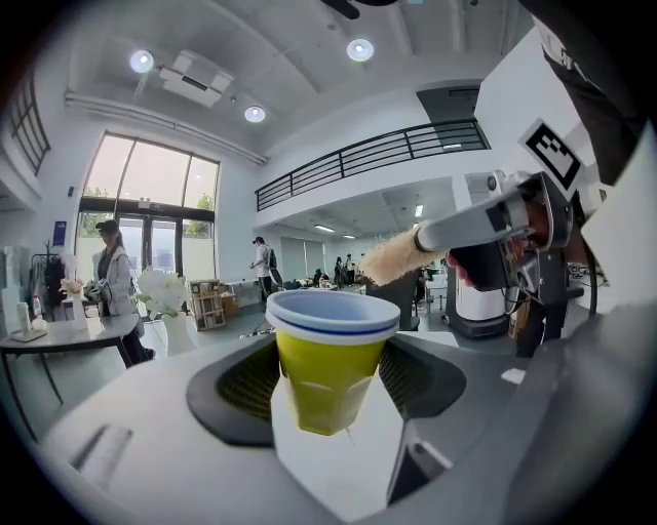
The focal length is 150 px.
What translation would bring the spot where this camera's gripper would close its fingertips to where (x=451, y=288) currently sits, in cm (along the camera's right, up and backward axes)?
(165.9, -34.1, -162.2)

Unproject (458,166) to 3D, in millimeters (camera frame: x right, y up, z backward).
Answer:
(2298, 1624, -1974)

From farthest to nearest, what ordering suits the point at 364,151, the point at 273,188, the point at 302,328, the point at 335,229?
the point at 335,229 > the point at 273,188 > the point at 364,151 > the point at 302,328

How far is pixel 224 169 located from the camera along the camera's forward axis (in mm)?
3751

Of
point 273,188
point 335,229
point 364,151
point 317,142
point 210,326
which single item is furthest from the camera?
point 335,229

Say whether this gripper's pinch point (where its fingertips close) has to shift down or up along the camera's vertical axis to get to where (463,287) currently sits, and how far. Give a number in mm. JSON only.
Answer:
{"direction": "down", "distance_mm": 281}

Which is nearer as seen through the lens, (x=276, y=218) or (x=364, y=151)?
(x=364, y=151)

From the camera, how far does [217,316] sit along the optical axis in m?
2.46

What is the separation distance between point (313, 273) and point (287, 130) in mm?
5801

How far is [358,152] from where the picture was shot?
3004 mm

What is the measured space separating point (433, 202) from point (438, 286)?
8.840 feet

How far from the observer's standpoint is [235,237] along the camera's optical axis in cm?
406.7

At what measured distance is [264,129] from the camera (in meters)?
4.18

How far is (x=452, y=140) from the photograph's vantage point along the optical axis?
6.941 ft

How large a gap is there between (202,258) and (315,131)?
4.60 meters

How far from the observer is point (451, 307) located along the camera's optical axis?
5.592ft

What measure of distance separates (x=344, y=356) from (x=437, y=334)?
60.7 cm

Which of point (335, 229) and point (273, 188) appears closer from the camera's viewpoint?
point (273, 188)

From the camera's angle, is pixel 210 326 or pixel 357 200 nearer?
pixel 210 326

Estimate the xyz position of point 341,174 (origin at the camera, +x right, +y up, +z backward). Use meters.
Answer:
(0.331, 1.914, -3.238)

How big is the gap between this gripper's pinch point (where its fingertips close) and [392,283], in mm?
1258

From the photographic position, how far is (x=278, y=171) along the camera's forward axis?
4291 mm

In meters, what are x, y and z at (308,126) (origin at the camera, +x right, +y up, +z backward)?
(-0.509, 3.740, -3.553)

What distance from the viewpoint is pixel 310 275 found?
7.09 meters

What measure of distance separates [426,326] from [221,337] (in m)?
3.13

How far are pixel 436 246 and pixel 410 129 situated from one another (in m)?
3.91

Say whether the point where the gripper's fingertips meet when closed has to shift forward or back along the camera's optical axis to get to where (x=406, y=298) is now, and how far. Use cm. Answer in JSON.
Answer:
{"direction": "forward", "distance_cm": 99.4}
